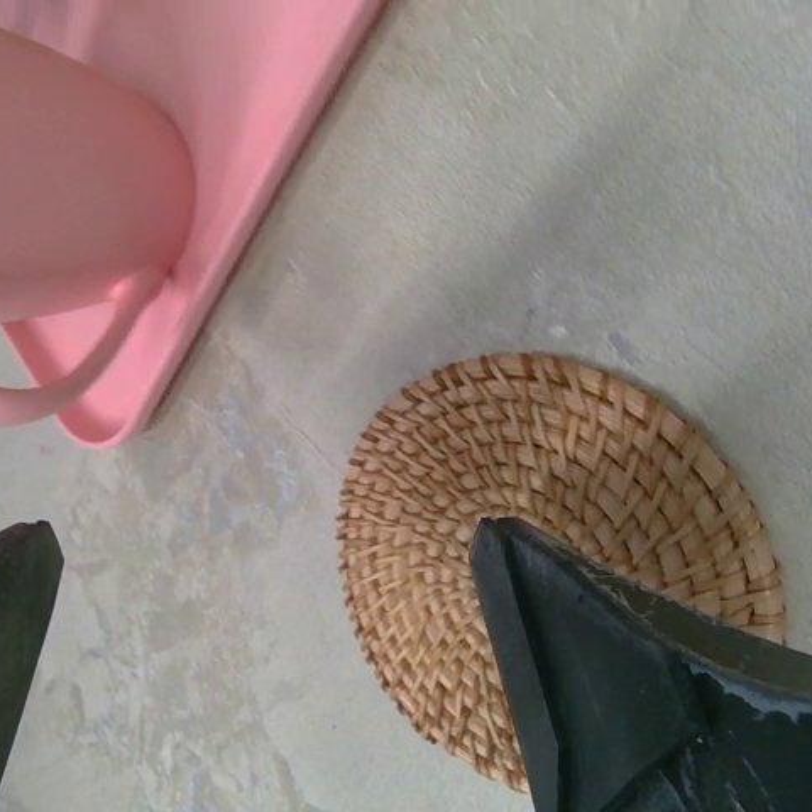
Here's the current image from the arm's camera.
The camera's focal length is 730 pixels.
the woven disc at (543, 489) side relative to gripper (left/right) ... right
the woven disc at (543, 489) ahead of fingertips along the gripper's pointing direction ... 1.6 cm
